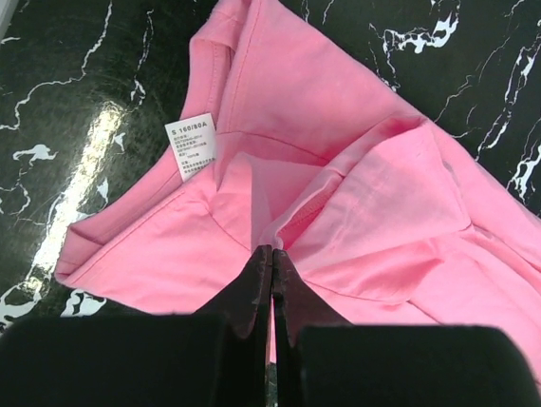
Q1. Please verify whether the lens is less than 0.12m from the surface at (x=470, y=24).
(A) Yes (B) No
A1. B

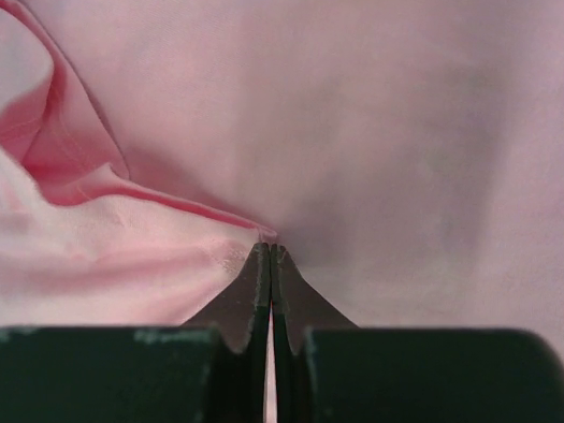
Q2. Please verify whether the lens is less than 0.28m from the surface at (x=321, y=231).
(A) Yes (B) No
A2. A

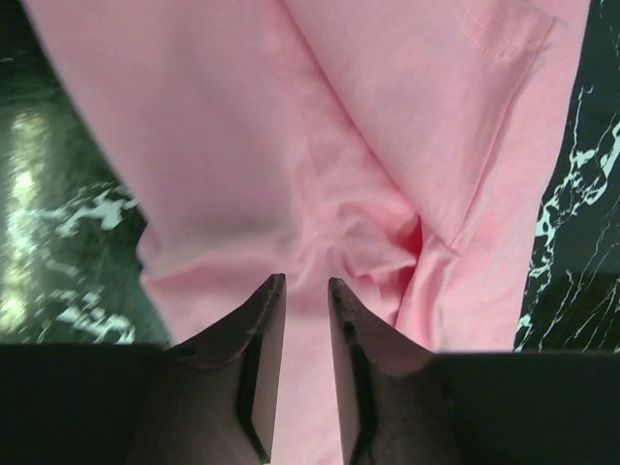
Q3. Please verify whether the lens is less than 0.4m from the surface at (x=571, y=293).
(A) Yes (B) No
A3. A

